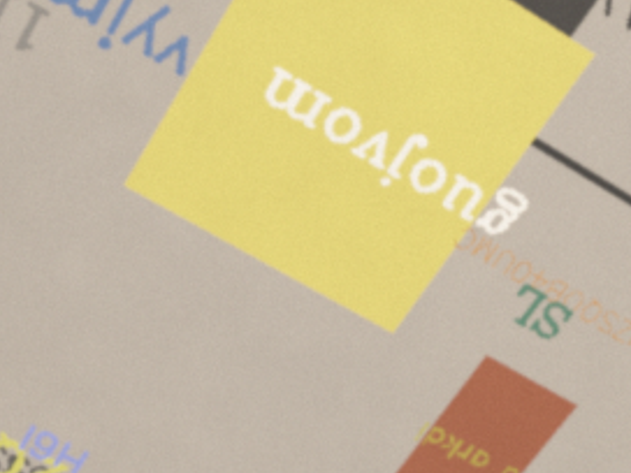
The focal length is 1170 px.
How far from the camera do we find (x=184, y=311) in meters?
0.150

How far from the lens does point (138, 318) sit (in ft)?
0.493

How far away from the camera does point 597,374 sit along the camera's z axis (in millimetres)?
158

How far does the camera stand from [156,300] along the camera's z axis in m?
0.149

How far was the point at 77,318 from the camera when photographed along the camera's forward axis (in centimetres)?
15.0

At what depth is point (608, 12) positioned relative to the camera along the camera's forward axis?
5.51 inches
